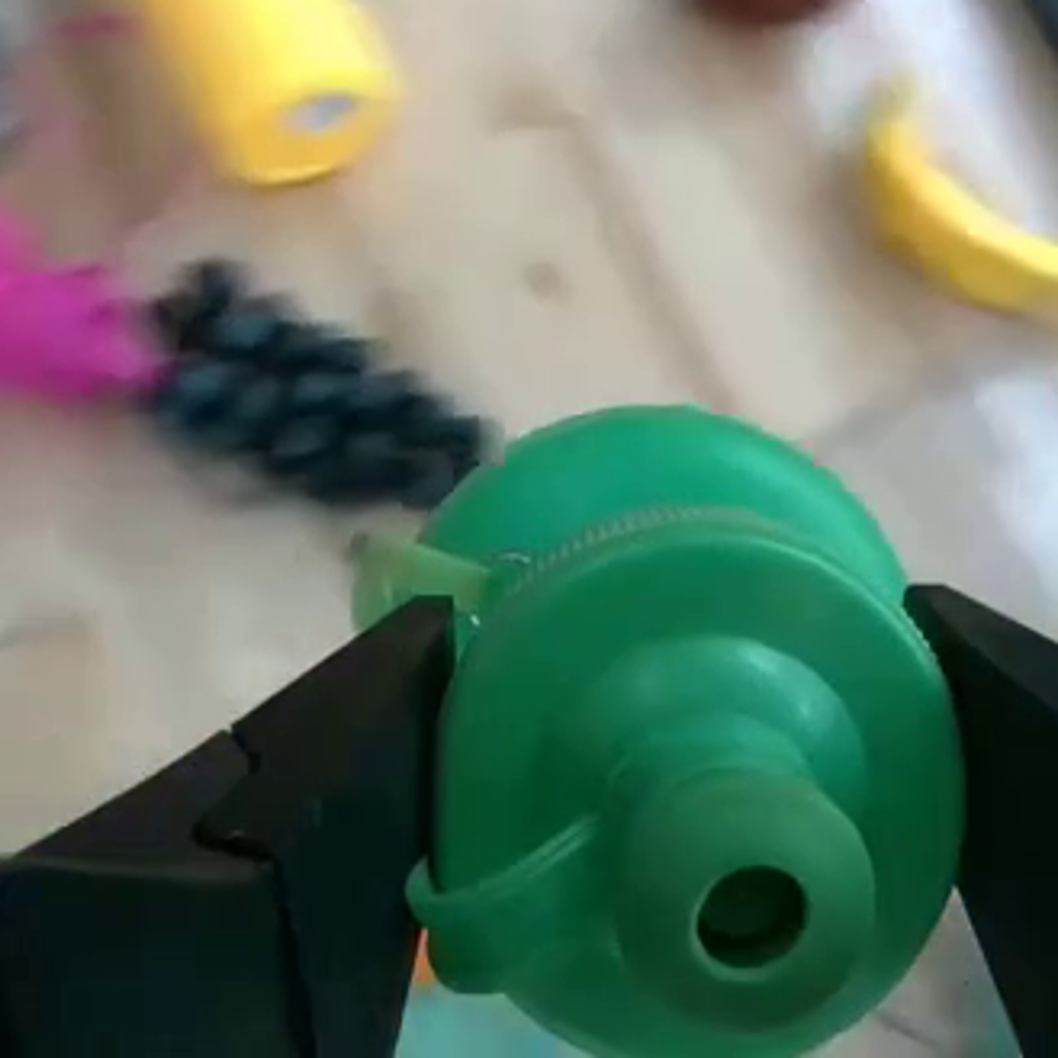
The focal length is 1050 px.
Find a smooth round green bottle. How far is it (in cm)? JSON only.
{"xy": [689, 757], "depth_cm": 8.0}
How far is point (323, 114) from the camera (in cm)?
40.0
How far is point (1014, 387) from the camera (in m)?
0.465
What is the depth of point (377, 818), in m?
0.077
